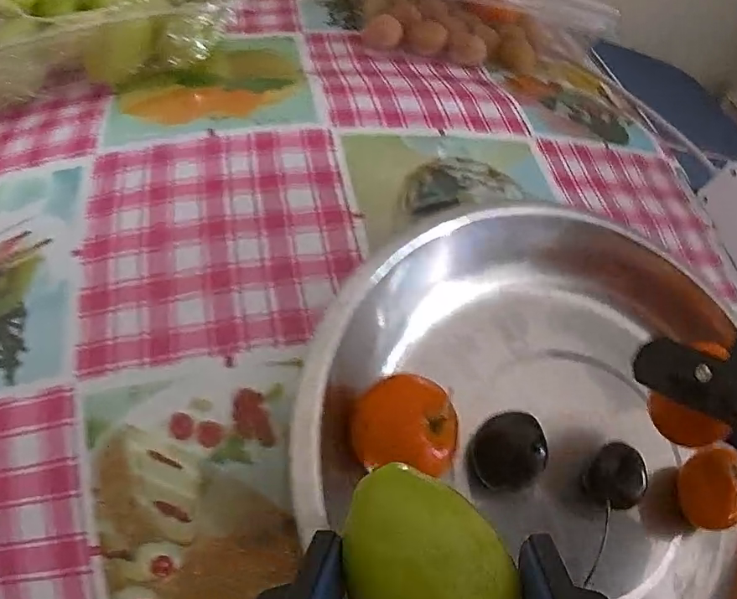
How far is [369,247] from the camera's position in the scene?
22.9cm

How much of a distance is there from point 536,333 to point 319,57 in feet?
0.752

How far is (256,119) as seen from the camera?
0.260 m

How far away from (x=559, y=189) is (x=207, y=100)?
204 mm

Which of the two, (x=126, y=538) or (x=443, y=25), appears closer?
(x=126, y=538)

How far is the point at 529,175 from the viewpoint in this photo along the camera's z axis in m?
0.279

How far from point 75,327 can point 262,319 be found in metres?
0.078

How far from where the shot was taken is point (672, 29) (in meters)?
0.442

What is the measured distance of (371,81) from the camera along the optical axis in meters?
0.299

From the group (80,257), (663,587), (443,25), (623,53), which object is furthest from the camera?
(623,53)

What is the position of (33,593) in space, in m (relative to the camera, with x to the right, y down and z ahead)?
(-0.120, 0.091, 0.128)

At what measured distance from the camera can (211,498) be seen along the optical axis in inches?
6.27

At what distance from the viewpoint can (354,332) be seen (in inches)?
6.78

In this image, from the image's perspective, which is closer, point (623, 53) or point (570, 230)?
point (570, 230)

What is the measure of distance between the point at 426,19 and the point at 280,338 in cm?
26.3

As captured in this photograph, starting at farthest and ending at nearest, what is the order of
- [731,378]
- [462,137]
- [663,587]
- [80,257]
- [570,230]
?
[462,137] > [570,230] > [80,257] > [663,587] > [731,378]

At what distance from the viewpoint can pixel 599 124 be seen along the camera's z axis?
1.084 feet

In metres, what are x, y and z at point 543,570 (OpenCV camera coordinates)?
(0.034, 0.052, 0.085)

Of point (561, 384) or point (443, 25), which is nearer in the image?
point (561, 384)

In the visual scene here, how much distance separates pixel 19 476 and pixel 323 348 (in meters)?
0.123

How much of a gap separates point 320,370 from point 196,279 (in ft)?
0.262

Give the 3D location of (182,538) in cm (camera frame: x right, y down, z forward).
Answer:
(-6.4, 7.6, 15.0)

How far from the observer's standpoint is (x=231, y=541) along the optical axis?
15.2 centimetres
